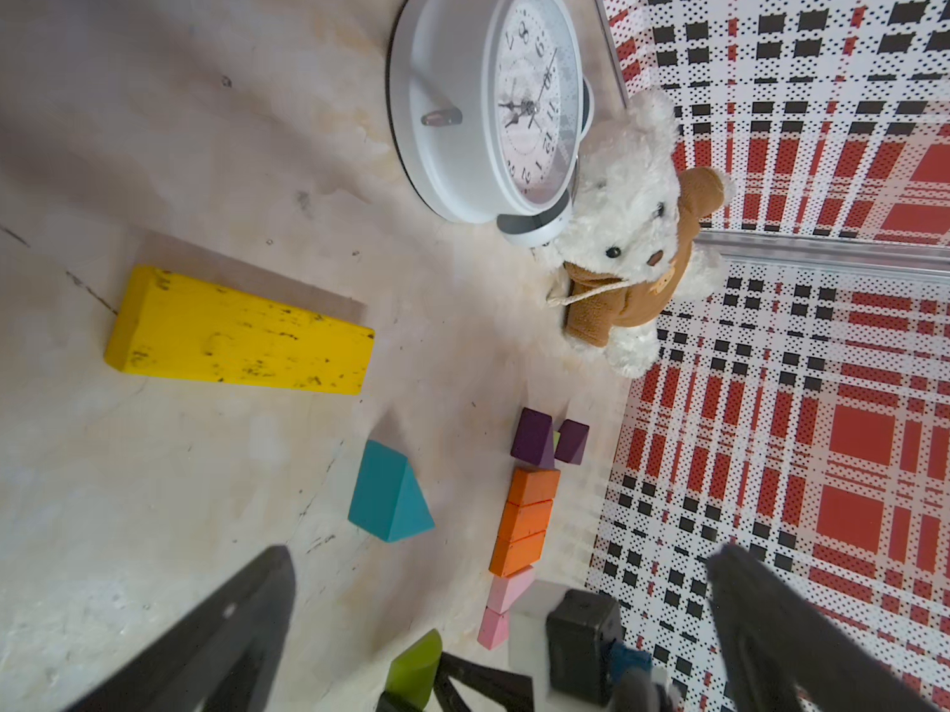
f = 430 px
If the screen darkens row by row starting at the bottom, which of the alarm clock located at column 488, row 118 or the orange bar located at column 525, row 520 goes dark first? The orange bar
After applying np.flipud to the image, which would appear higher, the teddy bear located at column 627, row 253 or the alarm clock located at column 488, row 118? The teddy bear
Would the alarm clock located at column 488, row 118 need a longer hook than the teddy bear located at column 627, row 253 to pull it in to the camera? No
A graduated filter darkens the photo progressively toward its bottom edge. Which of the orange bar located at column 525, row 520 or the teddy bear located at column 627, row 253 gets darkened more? The orange bar
